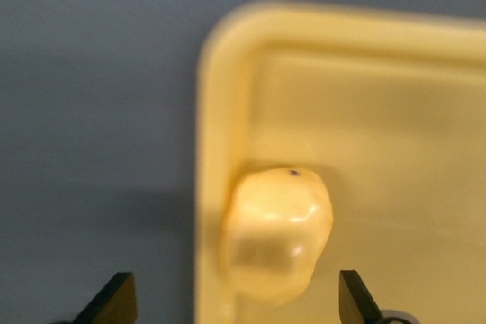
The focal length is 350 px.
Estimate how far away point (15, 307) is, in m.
0.285
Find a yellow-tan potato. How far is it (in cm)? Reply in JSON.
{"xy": [279, 233], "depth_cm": 19.3}
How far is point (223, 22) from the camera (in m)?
0.199
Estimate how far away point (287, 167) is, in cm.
22.7
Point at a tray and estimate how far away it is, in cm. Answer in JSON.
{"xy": [419, 123], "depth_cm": 21.5}
